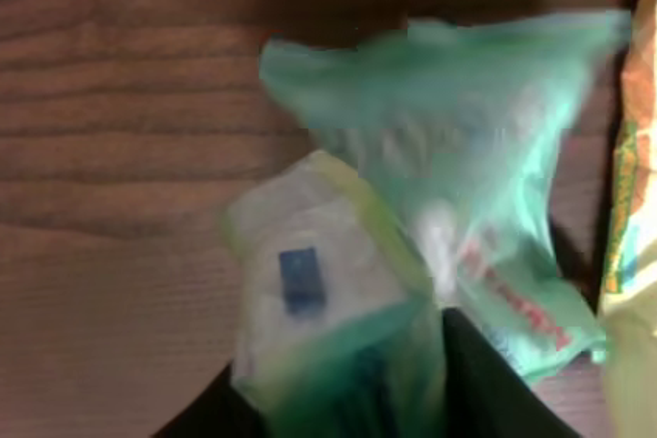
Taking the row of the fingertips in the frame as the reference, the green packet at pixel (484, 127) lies above it.
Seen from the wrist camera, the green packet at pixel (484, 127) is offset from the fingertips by 0.03 metres right.
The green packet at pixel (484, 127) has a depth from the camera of 0.13 metres.
